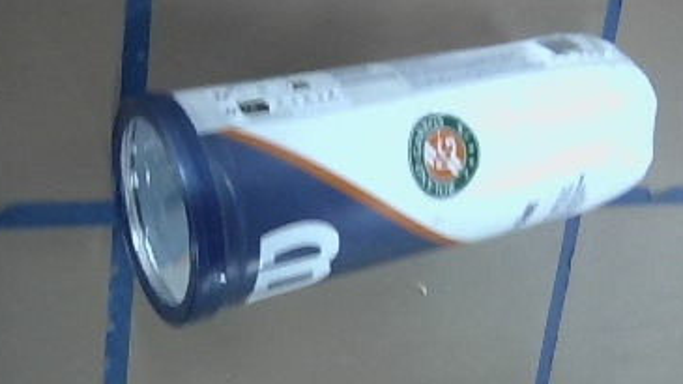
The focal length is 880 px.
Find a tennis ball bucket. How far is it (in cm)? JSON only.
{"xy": [264, 188], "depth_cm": 27.0}
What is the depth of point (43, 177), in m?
0.313
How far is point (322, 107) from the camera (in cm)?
28.8
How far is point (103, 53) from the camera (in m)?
0.311
